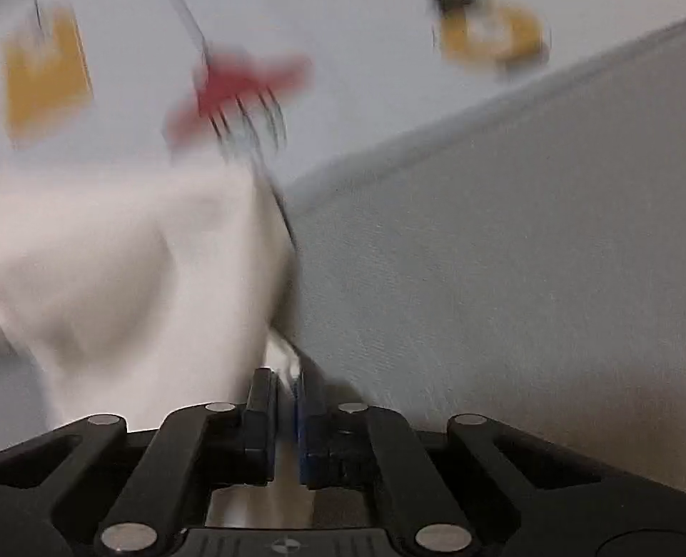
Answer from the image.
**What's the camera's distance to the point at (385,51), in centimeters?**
The depth is 23.6 cm.

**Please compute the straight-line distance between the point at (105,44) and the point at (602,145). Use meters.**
Roughly 0.268 m.

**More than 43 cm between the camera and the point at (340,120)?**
no

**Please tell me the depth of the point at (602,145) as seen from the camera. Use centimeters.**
The camera is 20.2 cm from the point at (602,145).

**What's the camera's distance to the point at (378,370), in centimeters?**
It's 17.4 cm away.

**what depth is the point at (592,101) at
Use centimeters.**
21.2 cm or so.

